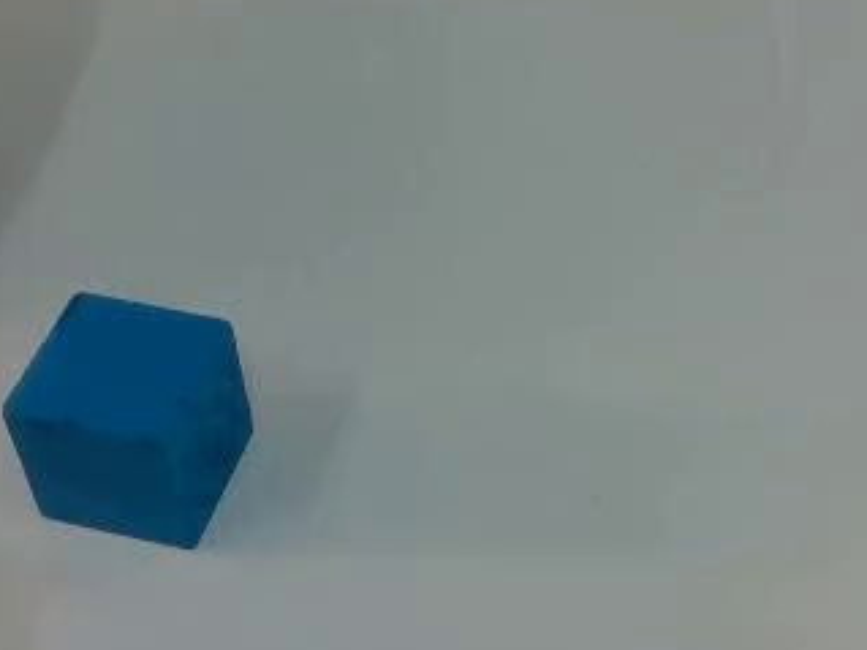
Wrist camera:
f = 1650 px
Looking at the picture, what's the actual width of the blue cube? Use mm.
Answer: approx. 73 millimetres
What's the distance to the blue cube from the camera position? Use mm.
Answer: approx. 450 millimetres
